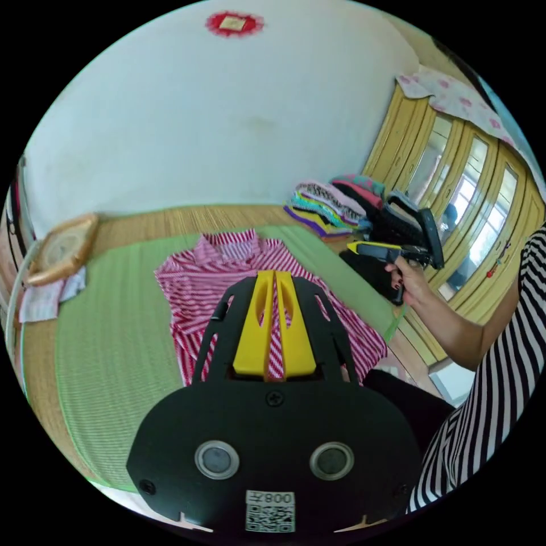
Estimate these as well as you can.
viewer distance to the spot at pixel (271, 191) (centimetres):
111
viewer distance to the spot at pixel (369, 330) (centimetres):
54
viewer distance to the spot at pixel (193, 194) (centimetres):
81
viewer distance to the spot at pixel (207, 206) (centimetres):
88
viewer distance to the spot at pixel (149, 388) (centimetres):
26
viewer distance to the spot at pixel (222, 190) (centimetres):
90
